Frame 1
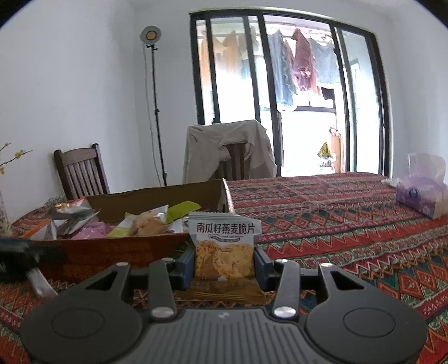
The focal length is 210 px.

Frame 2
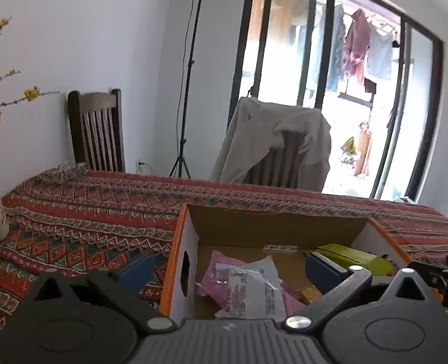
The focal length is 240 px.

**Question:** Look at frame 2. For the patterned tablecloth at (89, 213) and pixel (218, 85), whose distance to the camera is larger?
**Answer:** My answer is pixel (218, 85).

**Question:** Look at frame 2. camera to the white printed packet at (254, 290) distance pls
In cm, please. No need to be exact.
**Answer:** It's 20 cm away.

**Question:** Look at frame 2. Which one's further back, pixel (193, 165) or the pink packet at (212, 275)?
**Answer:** Pixel (193, 165), by depth.

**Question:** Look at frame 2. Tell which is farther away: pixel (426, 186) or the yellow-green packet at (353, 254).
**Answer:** Probably pixel (426, 186).

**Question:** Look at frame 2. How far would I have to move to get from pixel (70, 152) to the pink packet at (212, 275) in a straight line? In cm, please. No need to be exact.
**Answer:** That's roughly 71 cm.

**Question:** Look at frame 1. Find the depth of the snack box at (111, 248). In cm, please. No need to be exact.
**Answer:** It's about 20 cm away.

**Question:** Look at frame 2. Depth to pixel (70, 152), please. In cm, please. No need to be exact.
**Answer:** Approximately 70 cm.

